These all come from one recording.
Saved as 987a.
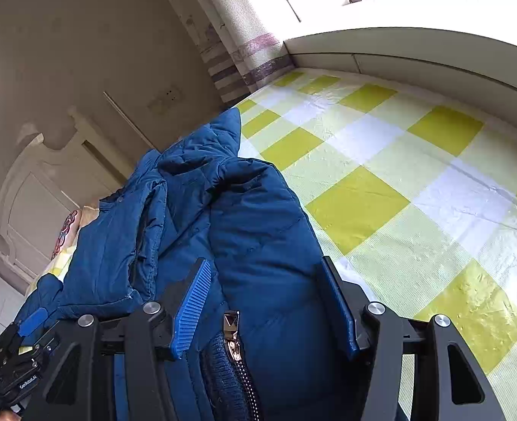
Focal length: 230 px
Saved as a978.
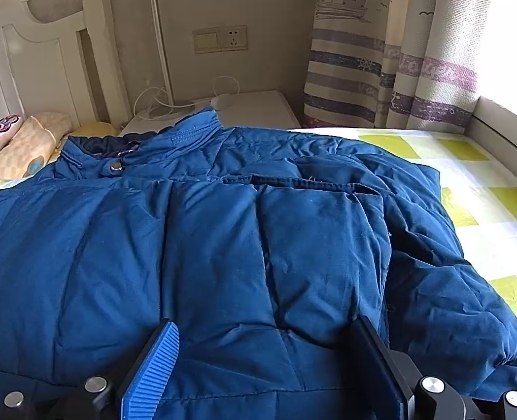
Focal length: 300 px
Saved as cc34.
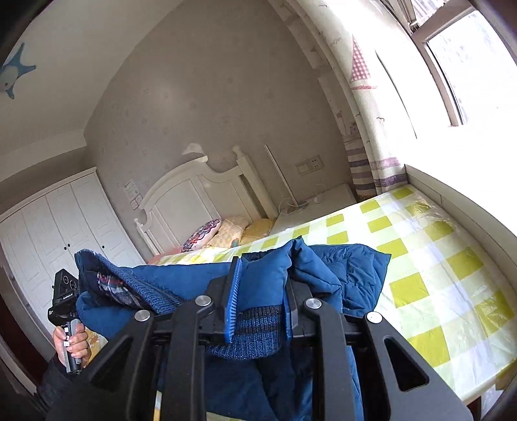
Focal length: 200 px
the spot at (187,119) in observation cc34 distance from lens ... 137.4 centimeters.
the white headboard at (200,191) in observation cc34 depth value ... 154.8 centimeters.
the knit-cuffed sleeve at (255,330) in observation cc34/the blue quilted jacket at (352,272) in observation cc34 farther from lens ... The blue quilted jacket.
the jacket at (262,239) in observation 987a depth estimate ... 14.5 centimeters.
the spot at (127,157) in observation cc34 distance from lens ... 171.7 centimeters.
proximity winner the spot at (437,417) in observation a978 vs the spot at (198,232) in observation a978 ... The spot at (437,417) in observation a978.
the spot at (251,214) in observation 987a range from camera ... 16.1 centimeters.
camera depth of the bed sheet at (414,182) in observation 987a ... 13.4 centimeters.
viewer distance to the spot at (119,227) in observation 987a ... 19.0 centimeters.
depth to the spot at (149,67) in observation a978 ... 90.8 centimeters.
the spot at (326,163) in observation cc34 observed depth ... 122.4 centimeters.
